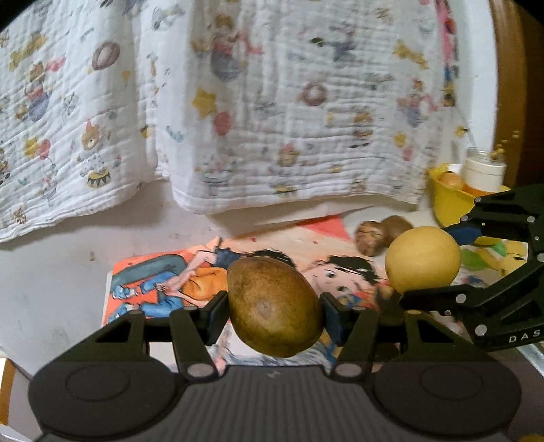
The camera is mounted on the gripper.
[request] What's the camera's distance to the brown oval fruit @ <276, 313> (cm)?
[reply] 12.0 cm
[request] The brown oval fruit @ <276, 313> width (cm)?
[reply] 4.9 cm
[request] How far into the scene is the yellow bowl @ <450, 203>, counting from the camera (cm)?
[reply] 35.3 cm
